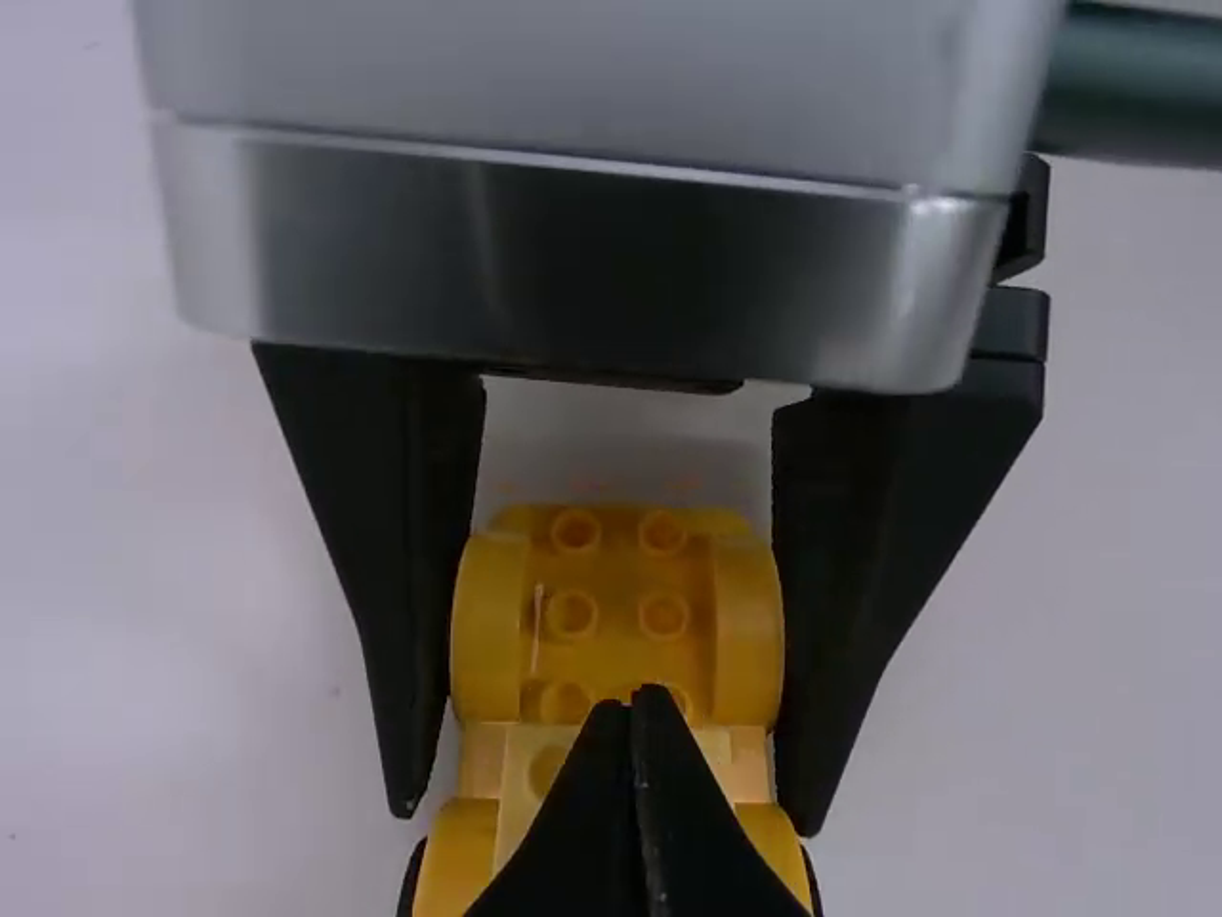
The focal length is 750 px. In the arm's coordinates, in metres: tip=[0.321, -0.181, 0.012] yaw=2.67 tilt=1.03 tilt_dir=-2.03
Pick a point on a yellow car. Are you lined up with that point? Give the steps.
Yellow car: pixel (613, 614)
Where the gripper would land if lowered straight down: (637, 801)
Error right in the picture ≈ -0.003 m
Error up in the picture ≈ 0.023 m
Picture right, in the arm's axes = (cos(yaw), sin(yaw)) = (cos(2.67), sin(2.67)) = (-0.891, 0.454)
Picture up, in the arm's axes = (-sin(yaw), cos(yaw)) = (-0.454, -0.891)
Move = error right × picture right + error up × picture up = -0.003 × (-0.891, 0.454) + 0.023 × (-0.454, -0.891) = (-0.008, -0.022) m
Goal = tip + move = (0.321, -0.181) + (-0.008, -0.022) = (0.313, -0.203) m
Distance to move = √((-0.008)² + (-0.022)²) = 0.023 m
Lined up (within 0.02 m)? 0.023 ≥ 0.02, so no
